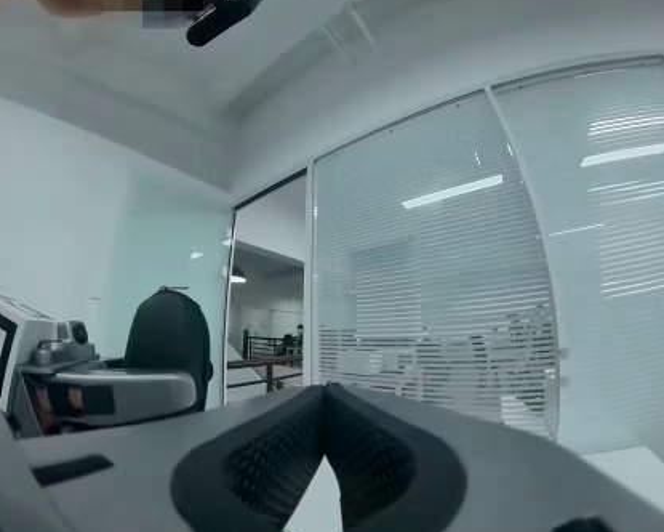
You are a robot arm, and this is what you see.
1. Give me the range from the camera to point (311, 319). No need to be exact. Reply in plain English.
Seen from the camera, point (311, 319) lies at a depth of 124 cm.
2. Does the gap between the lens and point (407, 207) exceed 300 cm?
No
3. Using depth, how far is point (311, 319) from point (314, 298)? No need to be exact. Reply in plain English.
The 3D distance between point (311, 319) and point (314, 298) comes to 11 cm.
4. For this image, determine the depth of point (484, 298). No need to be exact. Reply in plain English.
In this image, the depth of point (484, 298) is roughly 81 cm.
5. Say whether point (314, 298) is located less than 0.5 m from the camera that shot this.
No
